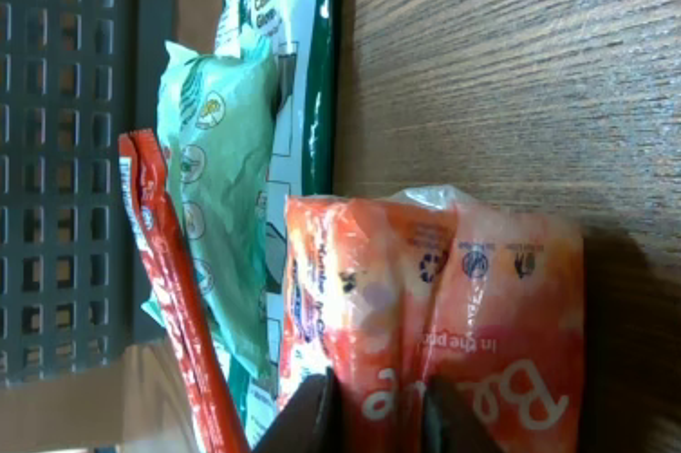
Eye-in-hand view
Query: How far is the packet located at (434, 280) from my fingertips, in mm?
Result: 23 mm.
